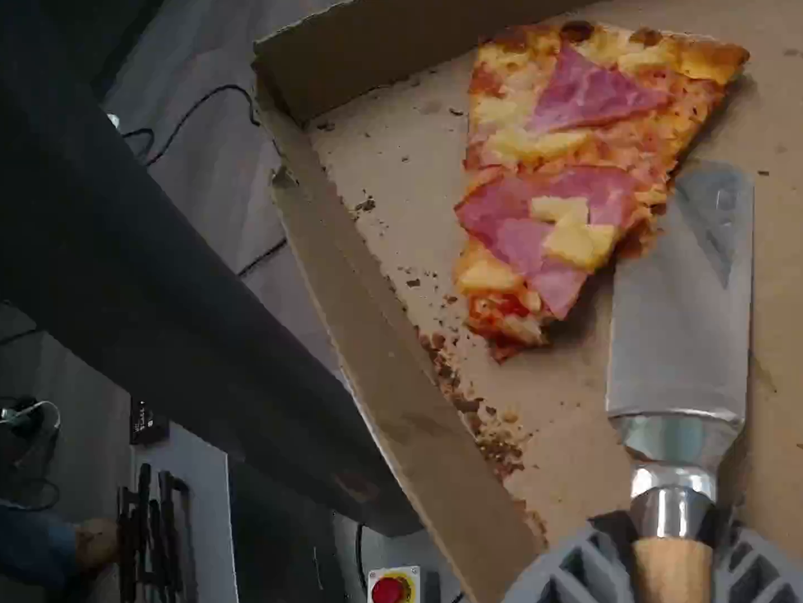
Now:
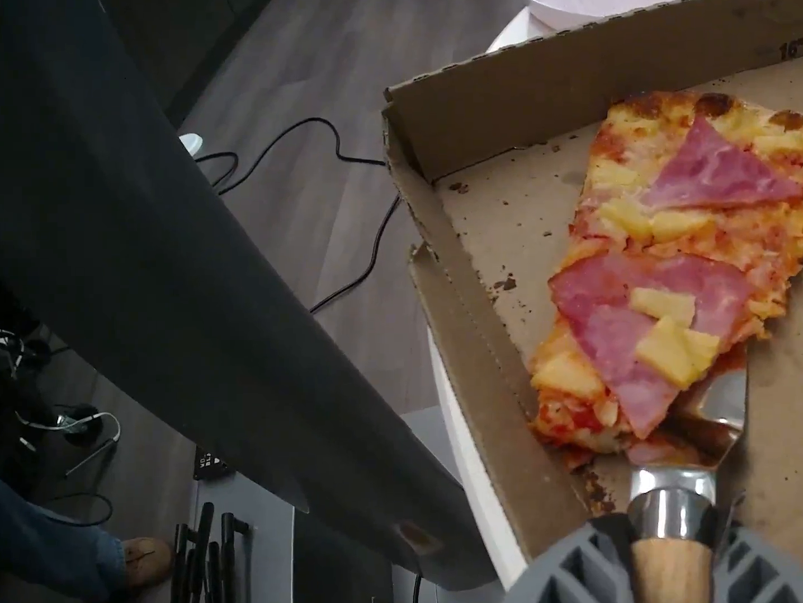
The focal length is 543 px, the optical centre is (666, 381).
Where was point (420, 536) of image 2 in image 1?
[359, 484]
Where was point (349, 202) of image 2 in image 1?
[266, 168]
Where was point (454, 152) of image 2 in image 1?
[321, 95]
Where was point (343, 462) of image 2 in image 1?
[263, 408]
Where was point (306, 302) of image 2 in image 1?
[233, 266]
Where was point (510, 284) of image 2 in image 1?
[370, 205]
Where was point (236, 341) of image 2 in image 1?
[150, 291]
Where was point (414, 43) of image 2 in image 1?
[324, 2]
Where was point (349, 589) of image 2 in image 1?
[292, 544]
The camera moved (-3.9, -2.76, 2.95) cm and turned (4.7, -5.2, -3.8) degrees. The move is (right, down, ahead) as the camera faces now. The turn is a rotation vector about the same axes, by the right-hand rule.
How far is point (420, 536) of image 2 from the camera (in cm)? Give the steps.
In image 1: (359, 484)
Lens distortion: too large to triangulate
Depth ≈ 58.5 cm
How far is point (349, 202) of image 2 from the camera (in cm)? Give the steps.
In image 1: (266, 168)
Lens distortion: too large to triangulate
Depth ≈ 138.2 cm
